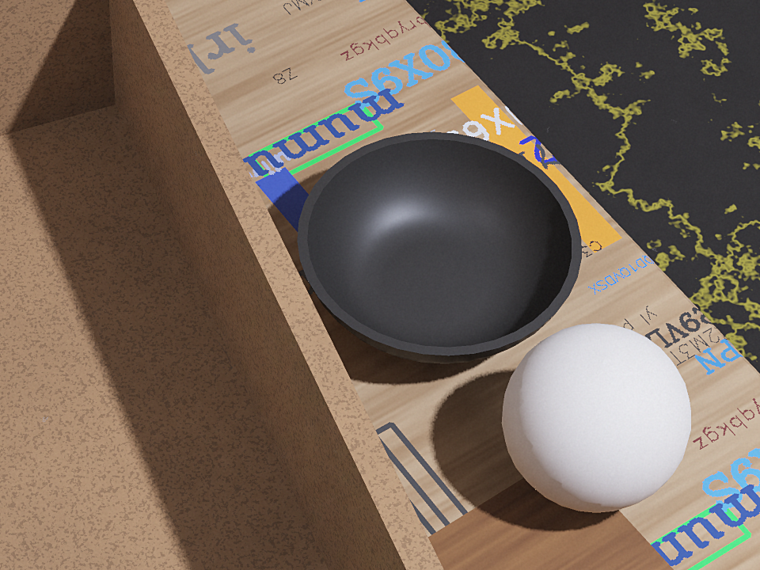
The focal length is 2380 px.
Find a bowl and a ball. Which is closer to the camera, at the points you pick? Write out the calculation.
Bowl: at (439, 246), depth: about 73.3 cm
Ball: at (596, 417), depth: about 64.3 cm
Compare the depths: 64.3 < 73.3
Closer to the camera: ball
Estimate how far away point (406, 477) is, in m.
0.686
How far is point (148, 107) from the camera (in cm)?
71.5
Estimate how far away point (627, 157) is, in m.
1.881
